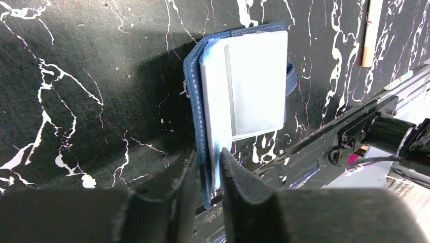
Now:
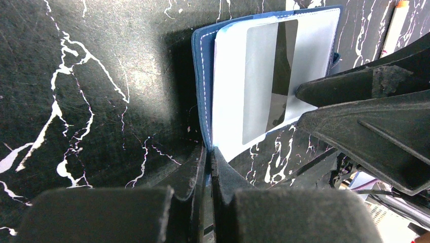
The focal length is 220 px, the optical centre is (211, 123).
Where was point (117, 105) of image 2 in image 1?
[93, 108]
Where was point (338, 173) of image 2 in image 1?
[339, 149]
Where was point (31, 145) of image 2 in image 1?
[32, 144]
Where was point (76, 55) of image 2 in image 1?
[53, 74]
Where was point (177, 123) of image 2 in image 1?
[150, 117]
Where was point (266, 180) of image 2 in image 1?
[255, 161]
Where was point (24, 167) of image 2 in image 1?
[30, 161]
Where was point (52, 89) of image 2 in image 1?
[40, 102]
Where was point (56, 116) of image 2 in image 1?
[47, 121]
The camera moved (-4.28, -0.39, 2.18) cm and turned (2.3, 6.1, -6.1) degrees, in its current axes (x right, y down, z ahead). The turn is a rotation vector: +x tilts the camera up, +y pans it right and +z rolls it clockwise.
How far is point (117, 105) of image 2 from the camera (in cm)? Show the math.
Match in image 1: (93, 108)
Lens distortion: small
Corrected for the turn = (93, 108) rotated by (-2.3, -6.1, 6.1) degrees = (63, 102)
Parallax in x = 63 - 117 = -54 px
Pixels from centre = 63 - 211 = -148 px
Depth = (focal length * move right - pixels from centre * move ahead) / parallax = (220 * (-4.28) - (-148) * 2.18) / (-54) = (-941.6 - (-322.64)) / (-54) = -618.96 / (-54) = 11.5 cm
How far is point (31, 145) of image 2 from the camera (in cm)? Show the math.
Match in image 1: (32, 144)
Lens distortion: small
Corrected for the turn = (32, 144) rotated by (-2.3, -6.1, 6.1) degrees = (-13, 133)
Parallax in x = -13 - 31 = -44 px
Pixels from centre = -13 - 211 = -224 px
Depth = (focal length * move right - pixels from centre * move ahead) / parallax = (220 * (-4.28) - (-224) * 2.18) / (-44) = (-941.6 - (-488.32)) / (-44) = -453.28 / (-44) = 10.3 cm
